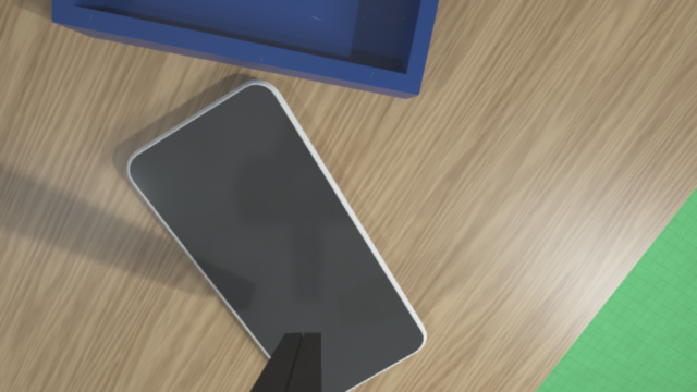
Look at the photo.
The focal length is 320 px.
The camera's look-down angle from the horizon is 77°.
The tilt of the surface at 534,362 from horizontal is 0°.
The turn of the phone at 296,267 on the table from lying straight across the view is 59°.
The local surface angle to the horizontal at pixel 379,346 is 0°.
